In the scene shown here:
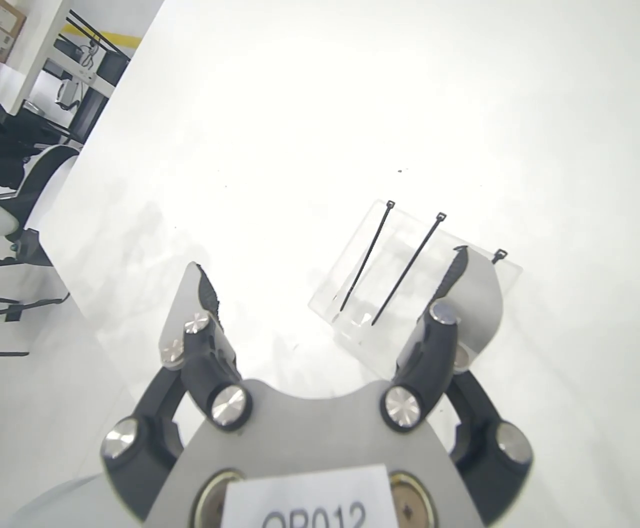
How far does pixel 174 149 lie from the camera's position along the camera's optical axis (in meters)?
0.318

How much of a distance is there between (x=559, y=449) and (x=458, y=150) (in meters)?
0.211

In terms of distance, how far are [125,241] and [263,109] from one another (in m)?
0.276

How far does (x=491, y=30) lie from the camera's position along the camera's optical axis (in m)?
0.185

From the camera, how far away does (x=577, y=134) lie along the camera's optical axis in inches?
6.17

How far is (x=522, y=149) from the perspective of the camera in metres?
0.168

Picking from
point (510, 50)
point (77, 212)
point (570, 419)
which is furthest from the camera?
point (77, 212)

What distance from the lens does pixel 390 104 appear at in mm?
210

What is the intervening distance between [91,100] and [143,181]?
2.532m

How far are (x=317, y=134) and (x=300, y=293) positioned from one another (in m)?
0.165

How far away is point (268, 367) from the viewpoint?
21.0 cm

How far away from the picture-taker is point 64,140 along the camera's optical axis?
1845 millimetres

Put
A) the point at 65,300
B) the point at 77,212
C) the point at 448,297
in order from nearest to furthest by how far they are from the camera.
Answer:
1. the point at 448,297
2. the point at 77,212
3. the point at 65,300

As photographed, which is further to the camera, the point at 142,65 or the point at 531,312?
the point at 142,65

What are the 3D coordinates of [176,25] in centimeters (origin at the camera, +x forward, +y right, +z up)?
(37.1, -25.0, 38.2)

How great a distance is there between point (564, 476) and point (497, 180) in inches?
7.57

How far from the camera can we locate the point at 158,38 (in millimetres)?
386

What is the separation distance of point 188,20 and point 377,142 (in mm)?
414

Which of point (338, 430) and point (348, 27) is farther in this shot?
point (348, 27)

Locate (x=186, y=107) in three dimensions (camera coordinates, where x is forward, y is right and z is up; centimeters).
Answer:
(32.3, -20.2, 21.2)

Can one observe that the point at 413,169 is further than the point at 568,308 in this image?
Yes

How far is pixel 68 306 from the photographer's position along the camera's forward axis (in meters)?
1.667

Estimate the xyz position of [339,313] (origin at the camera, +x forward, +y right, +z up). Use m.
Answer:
(0.196, 0.014, -0.053)
